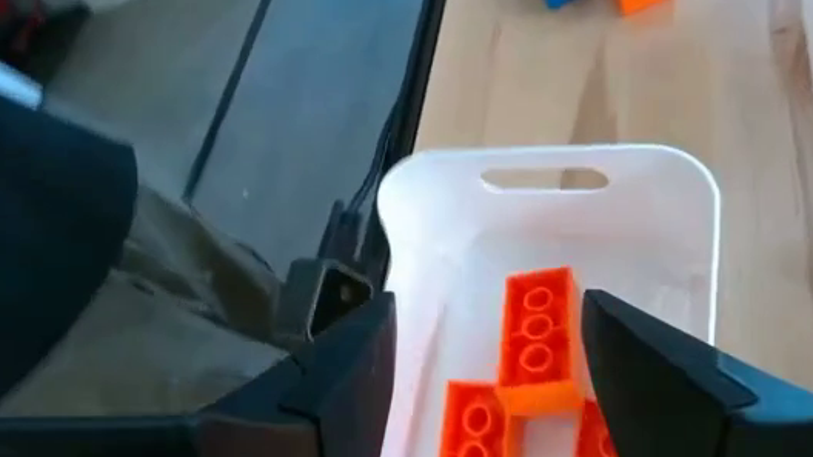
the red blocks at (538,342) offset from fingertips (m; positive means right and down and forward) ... (0.029, 0.063, 0.082)
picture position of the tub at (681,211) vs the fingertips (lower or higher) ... higher
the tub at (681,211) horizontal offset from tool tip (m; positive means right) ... 0.081
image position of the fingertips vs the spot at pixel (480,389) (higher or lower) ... higher
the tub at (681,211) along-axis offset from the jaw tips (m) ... 0.087
